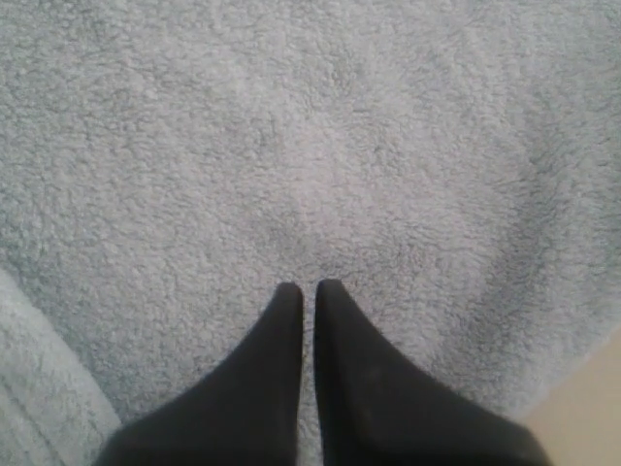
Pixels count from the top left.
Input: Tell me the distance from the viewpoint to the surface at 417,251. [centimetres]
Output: 16.4 centimetres
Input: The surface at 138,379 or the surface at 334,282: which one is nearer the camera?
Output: the surface at 334,282
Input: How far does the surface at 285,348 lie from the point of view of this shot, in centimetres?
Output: 8.3 centimetres
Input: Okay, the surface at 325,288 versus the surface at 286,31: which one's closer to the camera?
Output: the surface at 325,288
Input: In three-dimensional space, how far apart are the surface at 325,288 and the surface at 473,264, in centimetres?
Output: 7.9 centimetres
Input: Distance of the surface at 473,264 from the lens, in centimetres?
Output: 16.8 centimetres
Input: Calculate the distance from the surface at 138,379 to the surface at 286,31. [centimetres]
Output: 11.8 centimetres
